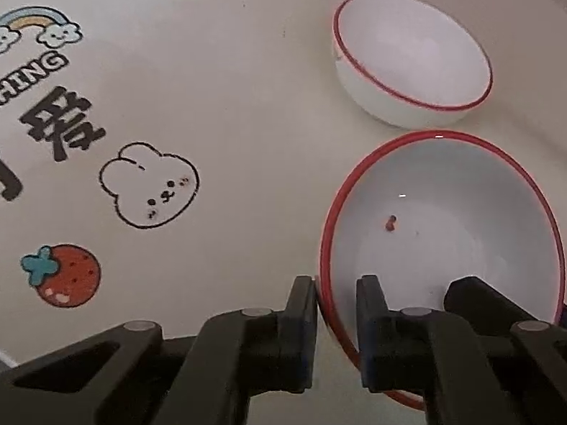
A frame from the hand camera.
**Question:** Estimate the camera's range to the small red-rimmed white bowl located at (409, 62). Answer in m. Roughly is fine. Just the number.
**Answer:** 0.30

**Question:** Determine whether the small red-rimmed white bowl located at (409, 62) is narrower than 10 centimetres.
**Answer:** Yes.

